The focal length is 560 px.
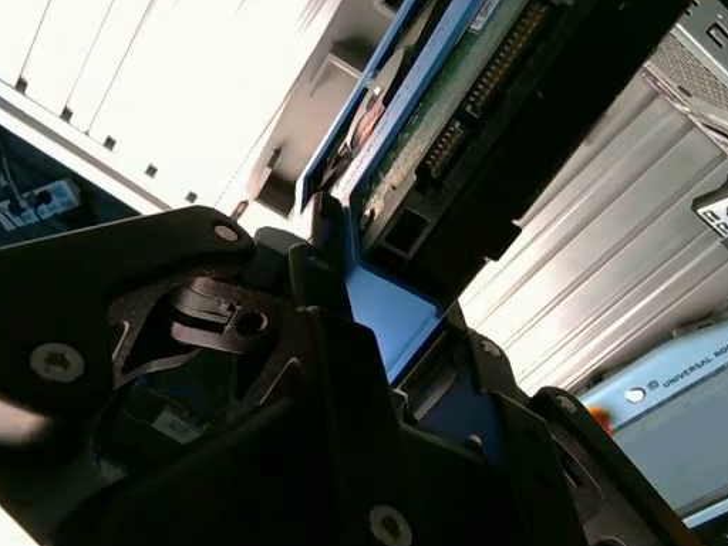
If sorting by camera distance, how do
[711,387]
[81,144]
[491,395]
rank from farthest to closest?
[711,387] > [81,144] > [491,395]

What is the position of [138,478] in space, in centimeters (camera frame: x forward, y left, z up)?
(6.3, 2.6, -2.4)

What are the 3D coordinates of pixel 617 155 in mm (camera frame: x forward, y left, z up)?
(460, -200, 93)

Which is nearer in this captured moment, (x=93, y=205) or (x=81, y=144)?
(x=81, y=144)

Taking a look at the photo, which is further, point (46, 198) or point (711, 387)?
point (46, 198)

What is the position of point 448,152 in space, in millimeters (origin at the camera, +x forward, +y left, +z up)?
(125, -18, 26)

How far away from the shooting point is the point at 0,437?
0.06m

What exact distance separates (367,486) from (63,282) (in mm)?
52

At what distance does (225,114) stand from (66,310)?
40.3 cm

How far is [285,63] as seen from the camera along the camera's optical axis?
42.9cm

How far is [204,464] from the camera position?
0.07 metres

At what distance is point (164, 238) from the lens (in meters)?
0.10

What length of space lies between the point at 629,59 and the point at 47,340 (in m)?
0.11

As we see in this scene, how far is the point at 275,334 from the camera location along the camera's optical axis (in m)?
0.11

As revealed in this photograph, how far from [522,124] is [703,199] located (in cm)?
28.3

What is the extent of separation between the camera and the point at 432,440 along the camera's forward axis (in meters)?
0.09

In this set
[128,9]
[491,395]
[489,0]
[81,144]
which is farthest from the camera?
[81,144]

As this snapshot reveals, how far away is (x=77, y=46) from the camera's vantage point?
42.4cm

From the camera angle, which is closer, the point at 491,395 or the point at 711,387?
the point at 491,395

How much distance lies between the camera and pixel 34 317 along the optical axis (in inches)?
2.80

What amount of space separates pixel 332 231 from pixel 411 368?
0.133ft

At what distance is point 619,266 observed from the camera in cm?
50.8

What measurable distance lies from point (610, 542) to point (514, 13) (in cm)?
10.4
